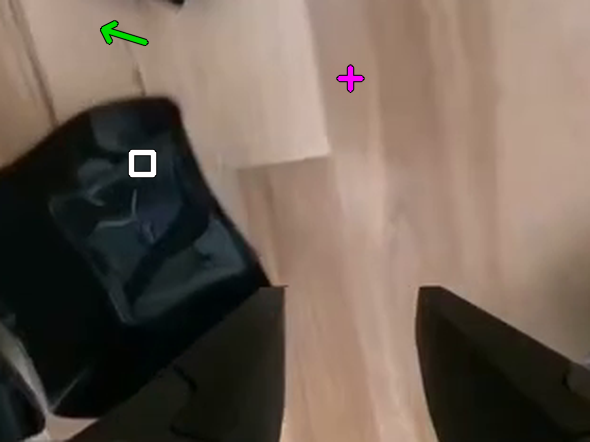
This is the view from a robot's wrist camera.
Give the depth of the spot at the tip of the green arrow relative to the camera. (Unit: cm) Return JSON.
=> {"answer_cm": 19.4}
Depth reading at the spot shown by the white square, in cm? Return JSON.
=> {"answer_cm": 18.9}
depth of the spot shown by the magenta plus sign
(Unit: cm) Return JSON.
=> {"answer_cm": 18.8}
